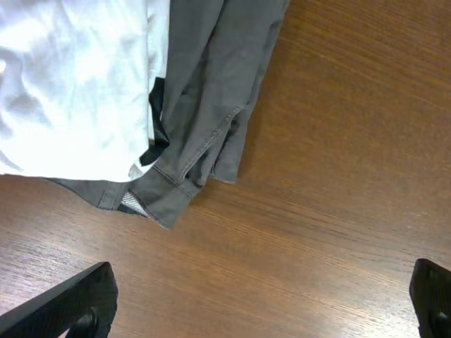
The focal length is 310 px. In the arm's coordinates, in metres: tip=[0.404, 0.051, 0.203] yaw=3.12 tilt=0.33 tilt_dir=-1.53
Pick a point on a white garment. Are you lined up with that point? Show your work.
White garment: pixel (65, 56)
Spot straight below the gripper: (269, 176)
Error right in the picture: about -0.136 m
Error up in the picture: about 0.094 m
Picture right, in the arm's axes = (cos(yaw), sin(yaw)) = (cos(3.12), sin(3.12)) = (-1.000, 0.022)
Picture up, in the arm's axes = (-sin(yaw), cos(yaw)) = (-0.022, -1.000)
Move = error right * picture right + error up * picture up = -0.136 * (-1.000, 0.022) + 0.094 * (-0.022, -1.000) = (0.134, -0.097) m
Goal = tip + move = (0.404, 0.051) + (0.134, -0.097) = (0.538, -0.046) m
Distance to move = sqrt(0.134^2 + (-0.097)^2) = 0.165 m
Lined up (within 0.02 m)? 0.165 >= 0.02, so no
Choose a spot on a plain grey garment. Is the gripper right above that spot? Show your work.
Plain grey garment: pixel (224, 32)
Spot straight below the gripper: (269, 176)
Error right in the picture: about -0.037 m
Error up in the picture: about 0.123 m
Picture right, in the arm's axes = (cos(yaw), sin(yaw)) = (cos(3.12), sin(3.12)) = (-1.000, 0.022)
Picture up, in the arm's axes = (-sin(yaw), cos(yaw)) = (-0.022, -1.000)
Move = error right * picture right + error up * picture up = -0.037 * (-1.000, 0.022) + 0.123 * (-0.022, -1.000) = (0.034, -0.124) m
Goal = tip + move = (0.404, 0.051) + (0.034, -0.124) = (0.438, -0.073) m
Distance to move = sqrt(0.034^2 + (-0.124)^2) = 0.129 m
Lined up (within 0.02 m)? 0.129 >= 0.02, so no
